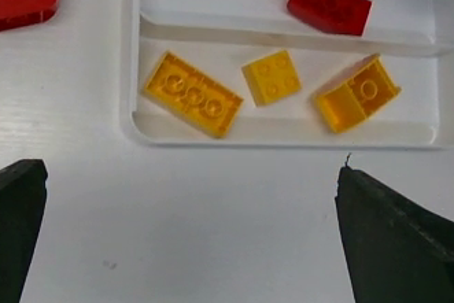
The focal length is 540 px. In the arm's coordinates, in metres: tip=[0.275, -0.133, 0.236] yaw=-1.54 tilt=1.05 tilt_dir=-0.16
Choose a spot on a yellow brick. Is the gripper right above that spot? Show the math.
Yellow brick: at (272, 77)
Spot straight below the gripper: (93, 182)
Gap right in the image: about 0.120 m
Gap up in the image: about 0.076 m
Image right, in the arm's axes = (cos(yaw), sin(yaw)) = (cos(-1.54), sin(-1.54)) = (0.031, -1.000)
Image up, in the arm's axes = (-sin(yaw), cos(yaw)) = (1.000, 0.031)
Move = gap right * image right + gap up * image up = 0.120 * (0.031, -1.000) + 0.076 * (1.000, 0.031) = (0.080, -0.118) m
Goal = tip + move = (0.275, -0.133) + (0.080, -0.118) = (0.355, -0.251) m
Length of the move = sqrt(0.080^2 + (-0.118)^2) = 0.143 m
Lined up (within 0.02 m)? 0.143 >= 0.02, so no
